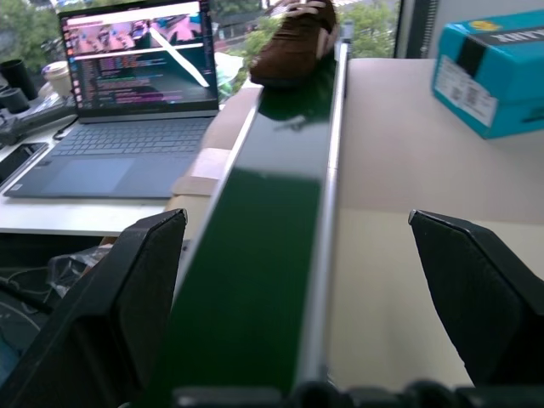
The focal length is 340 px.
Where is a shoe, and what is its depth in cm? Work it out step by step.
Position in the image: (293, 38)
Endpoints: (274, 32), (323, 56)
Size in the image = √((323 - 274)² + (56 - 32)²) = 55 px
Real size ≈ 6.4 cm
Distance = focal length × real size / size in the image = 340 × 6.4 / 55 = 39.6 cm
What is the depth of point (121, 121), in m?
0.668
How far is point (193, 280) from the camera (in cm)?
19.8
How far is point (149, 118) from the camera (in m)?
0.656
